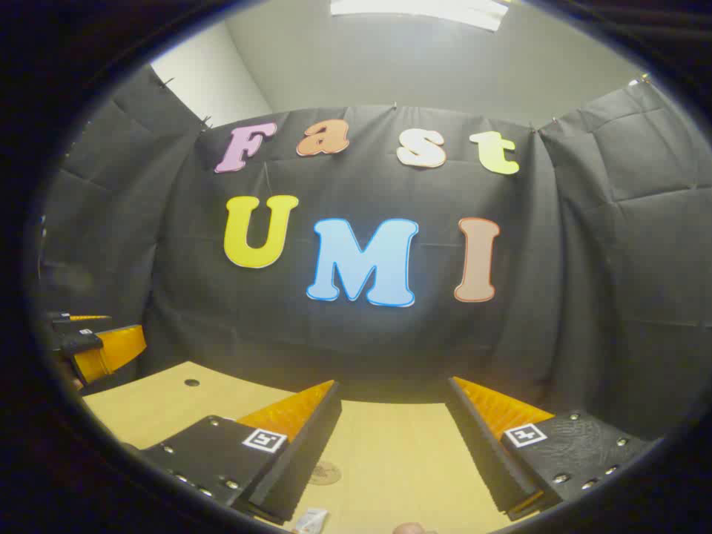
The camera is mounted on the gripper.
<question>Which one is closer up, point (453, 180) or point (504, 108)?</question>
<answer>point (453, 180)</answer>
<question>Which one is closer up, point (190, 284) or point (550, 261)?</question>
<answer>point (550, 261)</answer>
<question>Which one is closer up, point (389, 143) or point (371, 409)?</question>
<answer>point (371, 409)</answer>
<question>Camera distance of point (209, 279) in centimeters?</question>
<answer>83.5 cm</answer>
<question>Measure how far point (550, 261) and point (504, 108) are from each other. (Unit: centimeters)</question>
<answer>161.7 cm</answer>
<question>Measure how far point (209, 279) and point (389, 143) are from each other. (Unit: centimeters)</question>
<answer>96.3 cm</answer>
